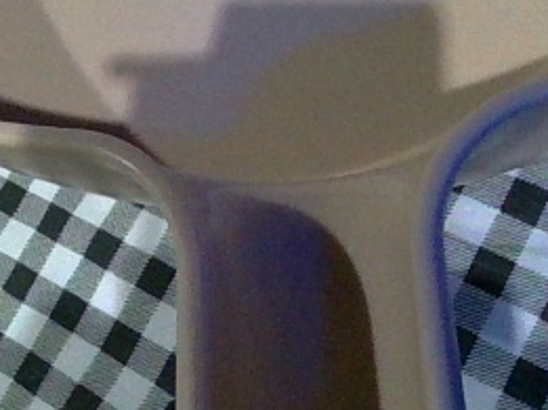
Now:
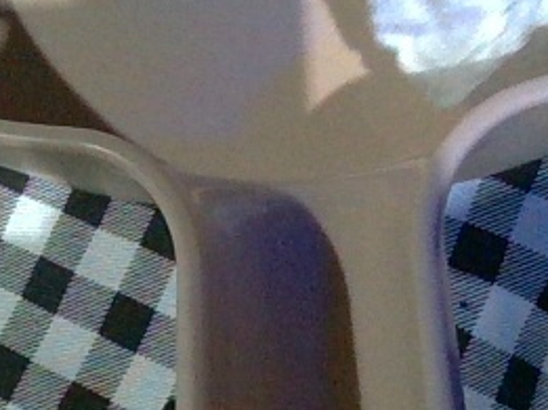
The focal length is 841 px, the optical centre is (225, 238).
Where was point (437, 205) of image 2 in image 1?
moved
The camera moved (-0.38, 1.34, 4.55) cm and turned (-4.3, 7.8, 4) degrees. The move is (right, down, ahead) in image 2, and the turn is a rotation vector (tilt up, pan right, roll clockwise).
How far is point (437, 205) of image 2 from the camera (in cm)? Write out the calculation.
Same point in image 1: it moved, so can't triangulate
Estimated depth ≈ 8.6 cm
